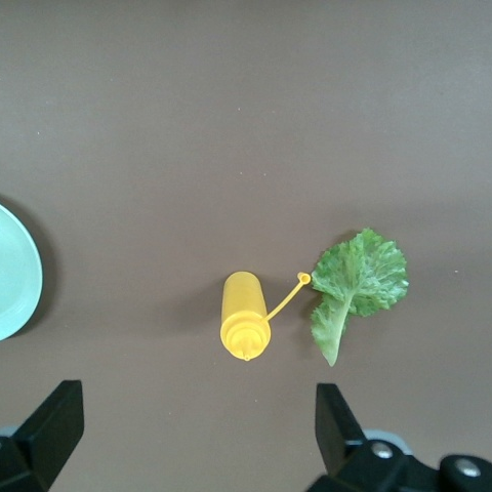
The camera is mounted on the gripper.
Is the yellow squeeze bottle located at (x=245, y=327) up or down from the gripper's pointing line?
Down
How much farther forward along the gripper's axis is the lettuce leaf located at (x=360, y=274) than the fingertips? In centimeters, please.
Approximately 32.1 centimeters
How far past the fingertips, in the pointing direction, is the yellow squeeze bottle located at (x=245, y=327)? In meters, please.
Approximately 0.196 meters
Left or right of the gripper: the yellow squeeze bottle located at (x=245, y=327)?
Right
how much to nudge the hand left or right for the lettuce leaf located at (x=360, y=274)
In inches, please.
Right 6.9 inches
